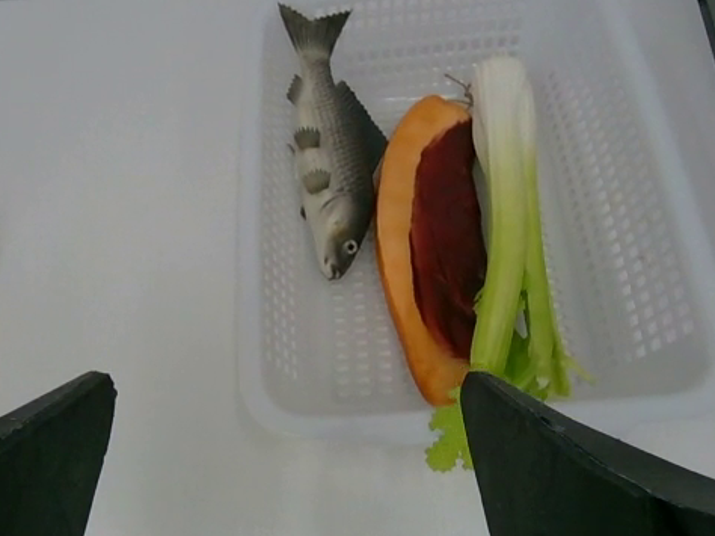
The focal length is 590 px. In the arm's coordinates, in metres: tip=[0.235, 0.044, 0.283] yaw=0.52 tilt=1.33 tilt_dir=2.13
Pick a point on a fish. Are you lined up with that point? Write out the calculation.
Fish: pixel (338, 144)
Going straight down, the gripper lands at: (342, 510)
Error right in the image ~ 0.007 m
Error up in the image ~ 0.248 m
Image right, in the arm's axes = (cos(yaw), sin(yaw)) = (cos(0.52), sin(0.52)) = (0.868, 0.497)
Image up, in the arm's axes = (-sin(yaw), cos(yaw)) = (-0.497, 0.868)
Move = error right * image right + error up * image up = 0.007 * (0.868, 0.497) + 0.248 * (-0.497, 0.868) = (-0.117, 0.219) m
New position = tip + move = (0.235, 0.044) + (-0.117, 0.219) = (0.118, 0.263) m
Length of the move = sqrt((-0.117)**2 + 0.219**2) = 0.248 m
Lined up (within 0.02 m)? 0.248 >= 0.02, so no
